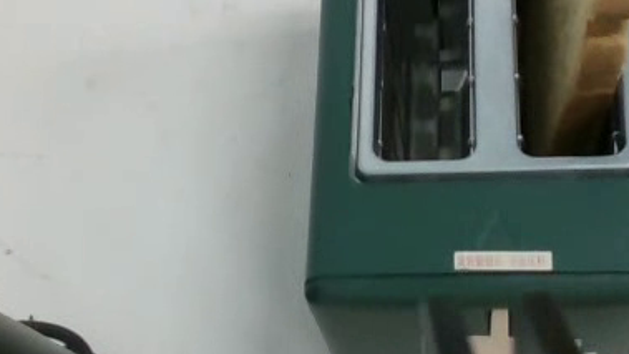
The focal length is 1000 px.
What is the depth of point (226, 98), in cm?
54.6
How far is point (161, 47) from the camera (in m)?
0.569
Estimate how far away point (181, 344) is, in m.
0.486
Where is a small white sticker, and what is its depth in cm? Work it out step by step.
Pixel: (467, 260)
Edge pixels: (453, 261), (551, 261)
Span in pixels = 551 - 453 = 98 px
Physical span ≈ 3.0 cm
Depth = focal length · physical span / span in pixels = 1000 · 3.0 / 98 = 30.6 cm
